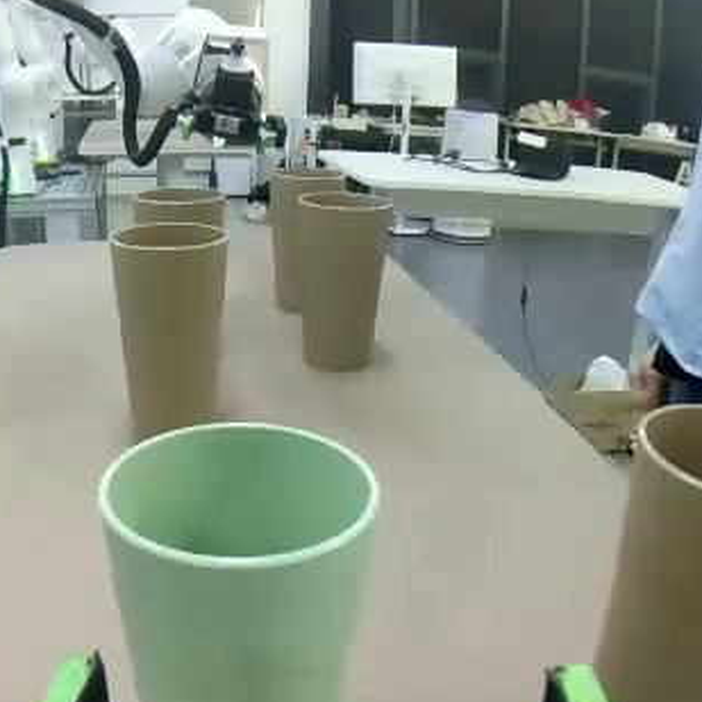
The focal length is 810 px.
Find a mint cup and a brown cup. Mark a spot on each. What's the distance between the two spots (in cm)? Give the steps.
Mint cup: pixel (237, 525), depth ≈ 30.3 cm
Brown cup: pixel (344, 226), depth ≈ 70.1 cm
Offset across the image ≈ 22.4 cm
Depth offset = 70.1 - 30.3 = 39.8 cm
Straight-line distance = sqrt(offset across the image^2 + depth offset^2) = sqrt(22.4^2 + 39.8^2) = 45.7 cm
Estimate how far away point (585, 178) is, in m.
2.266
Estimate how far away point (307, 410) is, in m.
0.693
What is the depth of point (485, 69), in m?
5.963
